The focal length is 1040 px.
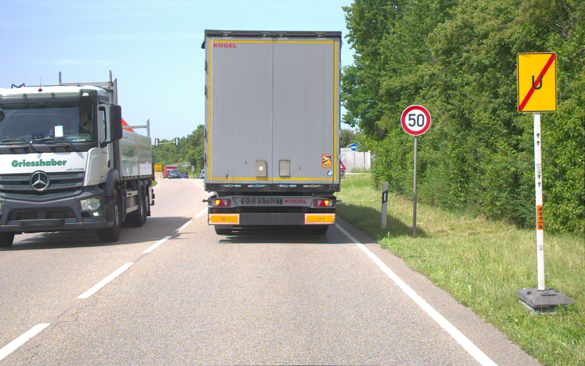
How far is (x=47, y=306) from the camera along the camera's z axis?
11243 mm

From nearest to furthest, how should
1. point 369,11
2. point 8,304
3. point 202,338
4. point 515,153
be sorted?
point 202,338 < point 8,304 < point 515,153 < point 369,11

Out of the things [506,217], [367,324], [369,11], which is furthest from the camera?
[369,11]

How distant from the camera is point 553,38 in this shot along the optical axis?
20.7 metres

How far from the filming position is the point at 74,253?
18154 mm

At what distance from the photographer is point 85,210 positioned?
20618 millimetres

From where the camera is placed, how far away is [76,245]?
795 inches

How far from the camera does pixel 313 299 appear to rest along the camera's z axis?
11670 millimetres

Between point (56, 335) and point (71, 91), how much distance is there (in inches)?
495

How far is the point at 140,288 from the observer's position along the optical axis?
1265 centimetres

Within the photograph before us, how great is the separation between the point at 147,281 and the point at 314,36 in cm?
701

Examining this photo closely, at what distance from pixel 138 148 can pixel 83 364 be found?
594 inches

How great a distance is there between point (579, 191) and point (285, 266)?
602 cm

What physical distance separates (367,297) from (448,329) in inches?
93.7

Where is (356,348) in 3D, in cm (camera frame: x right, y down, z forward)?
(55, 140, 869)

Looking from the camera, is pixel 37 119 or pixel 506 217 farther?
pixel 506 217

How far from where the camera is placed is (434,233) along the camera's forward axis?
21.8m

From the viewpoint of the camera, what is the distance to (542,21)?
20.9 meters

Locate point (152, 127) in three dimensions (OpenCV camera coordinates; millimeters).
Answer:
(-3934, -1483, 29835)

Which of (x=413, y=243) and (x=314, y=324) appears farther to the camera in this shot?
(x=413, y=243)

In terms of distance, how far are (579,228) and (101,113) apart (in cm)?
986

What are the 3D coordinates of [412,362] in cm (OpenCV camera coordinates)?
(95, 141, 811)

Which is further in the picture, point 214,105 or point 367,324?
point 214,105
